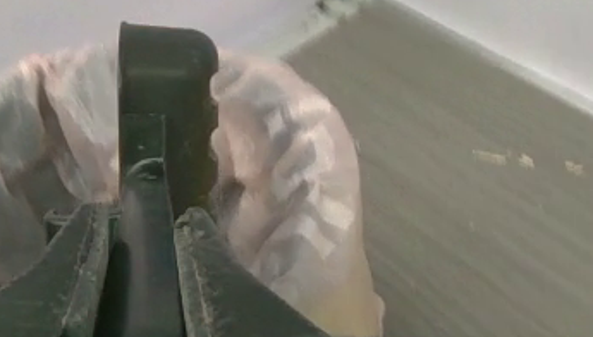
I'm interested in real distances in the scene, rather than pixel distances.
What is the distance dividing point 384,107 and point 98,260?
0.620 metres

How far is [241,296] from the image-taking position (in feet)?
0.315

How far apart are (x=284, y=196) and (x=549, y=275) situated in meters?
0.319

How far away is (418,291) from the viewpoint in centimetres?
58.1

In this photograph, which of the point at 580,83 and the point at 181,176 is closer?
the point at 181,176

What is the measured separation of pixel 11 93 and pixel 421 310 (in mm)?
336

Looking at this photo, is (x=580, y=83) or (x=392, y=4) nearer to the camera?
(x=580, y=83)

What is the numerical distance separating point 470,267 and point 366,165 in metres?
0.128

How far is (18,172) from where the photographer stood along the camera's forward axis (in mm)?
405

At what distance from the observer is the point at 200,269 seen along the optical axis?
10.6 cm

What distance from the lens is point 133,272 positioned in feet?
0.385

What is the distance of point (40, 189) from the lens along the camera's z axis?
0.424 m

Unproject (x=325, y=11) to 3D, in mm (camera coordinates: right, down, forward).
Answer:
(30, -179, 857)

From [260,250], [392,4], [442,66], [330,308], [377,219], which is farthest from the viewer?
[392,4]

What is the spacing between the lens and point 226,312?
91 mm

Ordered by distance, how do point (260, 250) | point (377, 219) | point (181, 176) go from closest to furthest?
point (181, 176) → point (260, 250) → point (377, 219)

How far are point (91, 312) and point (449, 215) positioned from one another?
550 millimetres

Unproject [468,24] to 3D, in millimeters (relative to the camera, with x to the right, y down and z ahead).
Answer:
(164, -141, 766)

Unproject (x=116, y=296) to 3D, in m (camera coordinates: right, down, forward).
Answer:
(-0.027, 0.019, 0.109)

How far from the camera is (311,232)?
0.982 feet

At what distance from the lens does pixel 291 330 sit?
8.6cm

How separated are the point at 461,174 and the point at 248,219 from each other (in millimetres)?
337
